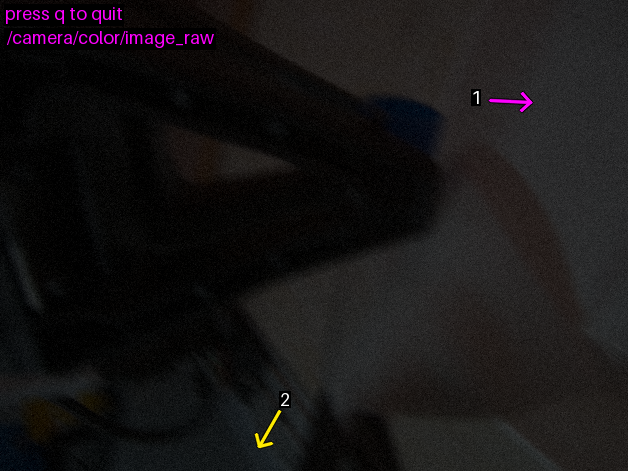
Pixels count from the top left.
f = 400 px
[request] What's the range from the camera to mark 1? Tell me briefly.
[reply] About 23.4 centimeters.
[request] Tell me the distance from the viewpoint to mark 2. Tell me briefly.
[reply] Close to 48.0 centimeters.
